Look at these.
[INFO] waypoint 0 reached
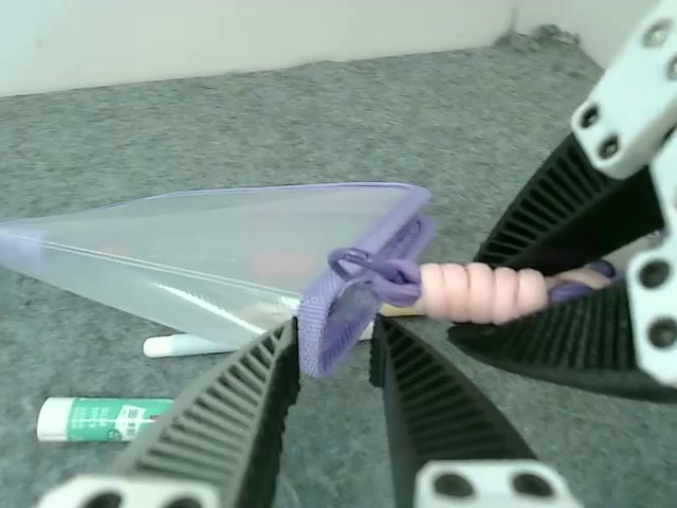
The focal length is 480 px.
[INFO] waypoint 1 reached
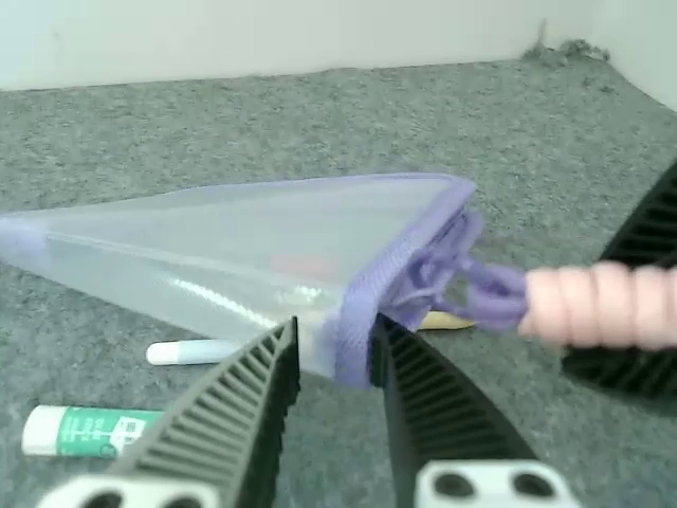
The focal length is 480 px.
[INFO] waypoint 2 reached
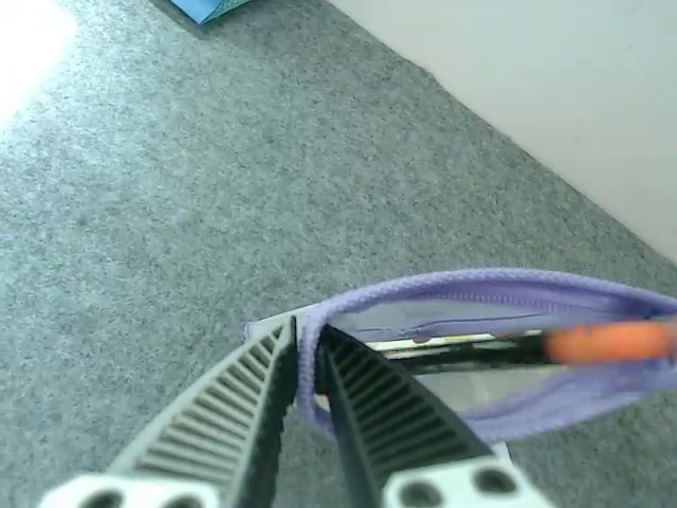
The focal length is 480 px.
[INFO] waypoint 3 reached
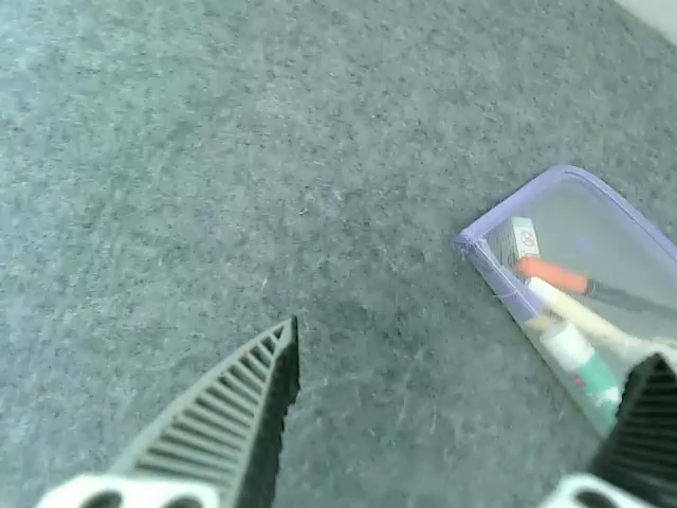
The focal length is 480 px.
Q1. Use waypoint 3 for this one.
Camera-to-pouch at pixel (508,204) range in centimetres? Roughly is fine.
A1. 32

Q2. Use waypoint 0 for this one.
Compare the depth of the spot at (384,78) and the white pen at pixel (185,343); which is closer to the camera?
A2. white pen at pixel (185,343)

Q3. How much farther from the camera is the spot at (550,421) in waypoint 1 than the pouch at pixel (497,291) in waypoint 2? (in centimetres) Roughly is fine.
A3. 11

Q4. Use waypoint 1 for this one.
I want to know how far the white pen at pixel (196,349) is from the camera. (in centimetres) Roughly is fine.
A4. 24

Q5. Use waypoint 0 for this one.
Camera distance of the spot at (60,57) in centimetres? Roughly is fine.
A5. 40

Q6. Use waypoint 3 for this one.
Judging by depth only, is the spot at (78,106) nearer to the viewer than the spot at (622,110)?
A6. Yes

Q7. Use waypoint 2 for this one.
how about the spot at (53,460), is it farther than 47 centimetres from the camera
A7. No

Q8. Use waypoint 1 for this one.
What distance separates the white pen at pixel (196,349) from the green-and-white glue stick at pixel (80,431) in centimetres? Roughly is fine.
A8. 6

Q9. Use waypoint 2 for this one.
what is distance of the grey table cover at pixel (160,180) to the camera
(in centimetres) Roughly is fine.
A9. 33

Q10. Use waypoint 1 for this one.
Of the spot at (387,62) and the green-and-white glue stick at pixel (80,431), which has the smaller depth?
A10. green-and-white glue stick at pixel (80,431)

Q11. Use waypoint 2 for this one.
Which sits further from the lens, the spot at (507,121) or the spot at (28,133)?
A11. spot at (507,121)

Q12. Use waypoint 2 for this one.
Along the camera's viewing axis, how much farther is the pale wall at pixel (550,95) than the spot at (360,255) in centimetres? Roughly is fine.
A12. 8

